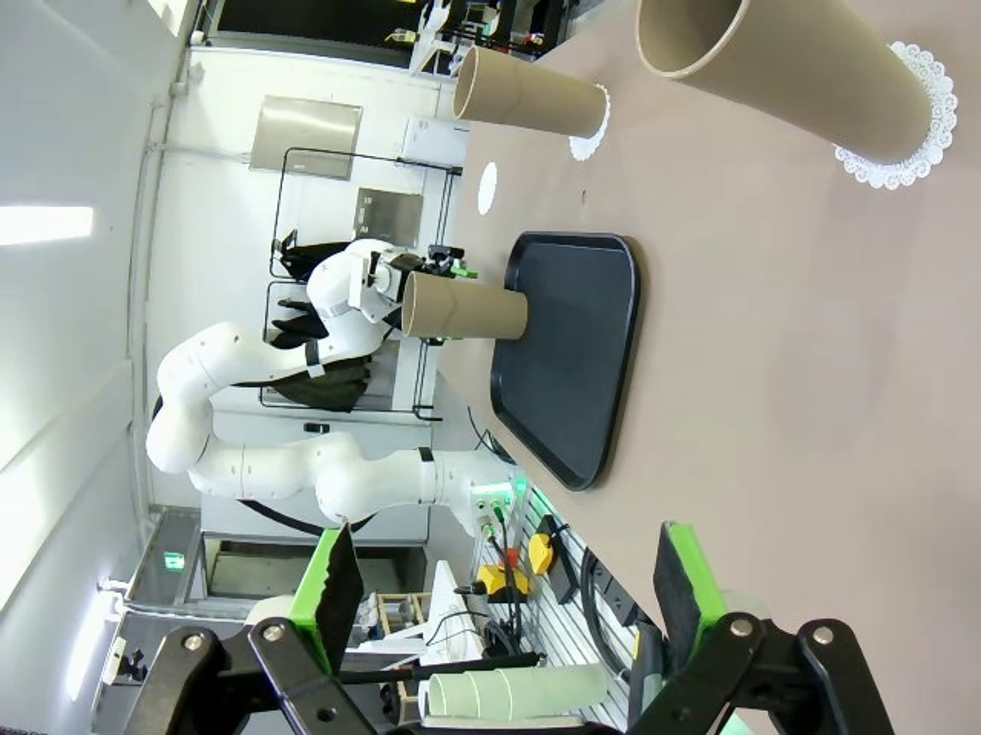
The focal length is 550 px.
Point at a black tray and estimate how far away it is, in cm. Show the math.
Location: (557, 378)
Endpoints: (545, 463), (580, 235)
Span in pixels = √((580 - 545)² + (463 - 235)²) = 231 px
True span ≈ 26.3 cm
Depth = focal length · true span / span in pixels = 550 · 26.3 / 231 = 62.6 cm
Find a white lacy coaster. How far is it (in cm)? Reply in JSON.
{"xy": [877, 175], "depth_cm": 25.2}
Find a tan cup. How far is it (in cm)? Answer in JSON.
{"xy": [506, 91], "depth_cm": 52.4}
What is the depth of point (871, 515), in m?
0.252
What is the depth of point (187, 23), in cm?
314.0
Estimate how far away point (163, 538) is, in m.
4.464
